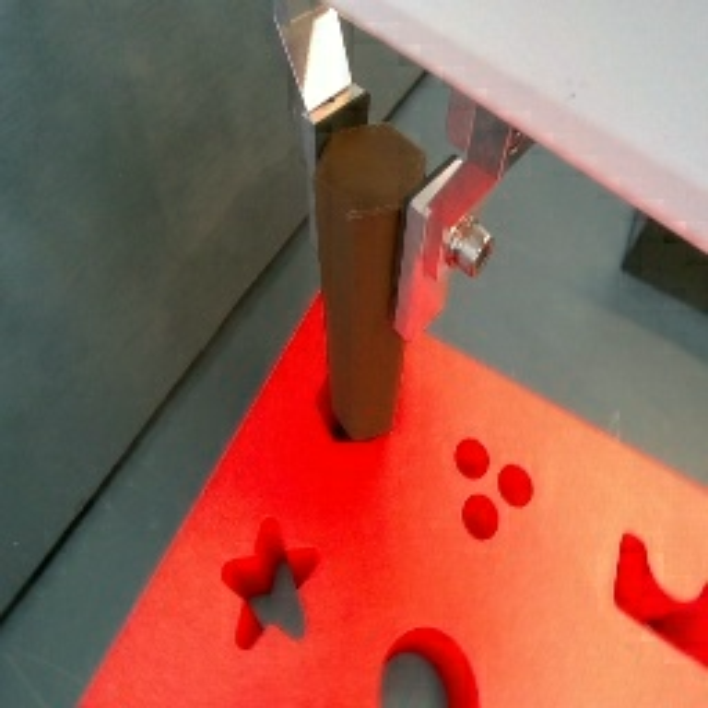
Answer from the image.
In terms of distance to the camera, which is greater: pixel (261,178) or pixel (601,189)? Format: JSON Answer: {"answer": "pixel (601,189)"}
Pixel (266,125) and pixel (535,264): distance? Give it in centimetres. Format: JSON Answer: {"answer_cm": 20.4}
how far apart pixel (211,452) and pixel (261,178)
Give it in centimetres. Format: JSON Answer: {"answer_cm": 14.3}
Checking: how far is pixel (601,189) from pixel (504,474)? Give it in centimetres. Format: JSON Answer: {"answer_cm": 24.9}
